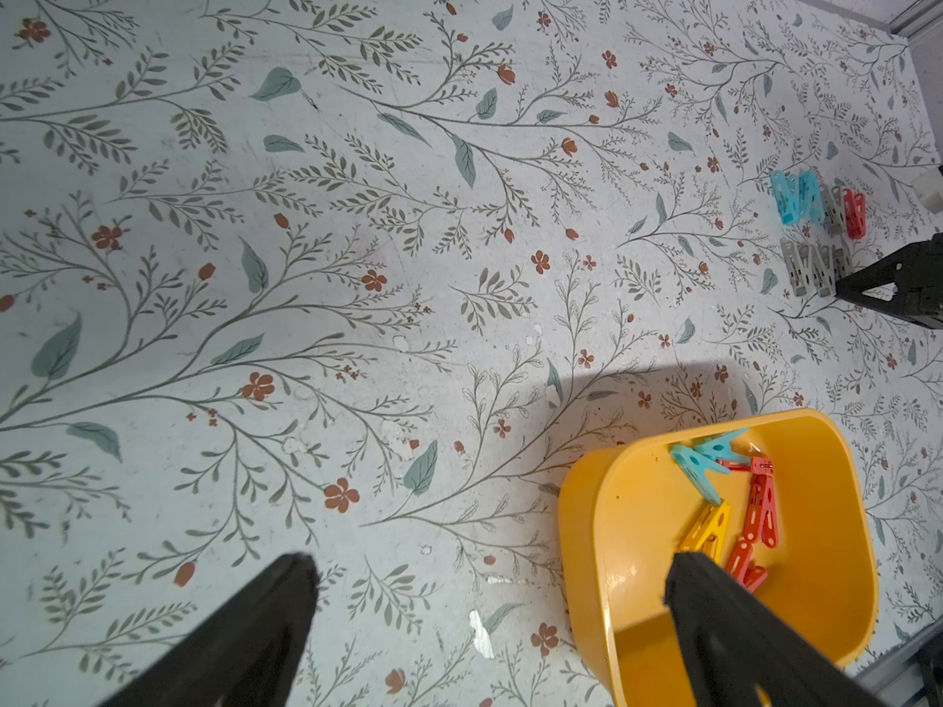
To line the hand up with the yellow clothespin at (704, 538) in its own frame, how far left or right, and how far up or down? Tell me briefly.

Go 15.5 centimeters right and 17.7 centimeters down.

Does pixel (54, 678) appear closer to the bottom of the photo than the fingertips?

Yes.

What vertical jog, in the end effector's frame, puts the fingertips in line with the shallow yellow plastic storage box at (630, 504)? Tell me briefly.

The gripper should go 14.5 centimeters down.

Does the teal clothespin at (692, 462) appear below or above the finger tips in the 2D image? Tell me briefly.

The teal clothespin at (692, 462) appears above the finger tips in the 2D image.

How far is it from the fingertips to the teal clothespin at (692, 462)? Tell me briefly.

About 27.3 centimeters straight-line.

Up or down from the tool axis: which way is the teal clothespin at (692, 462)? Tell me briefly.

Move down.

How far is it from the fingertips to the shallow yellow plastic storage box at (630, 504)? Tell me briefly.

About 23.1 centimeters straight-line.

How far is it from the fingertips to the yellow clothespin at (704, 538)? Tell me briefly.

About 28.0 centimeters straight-line.

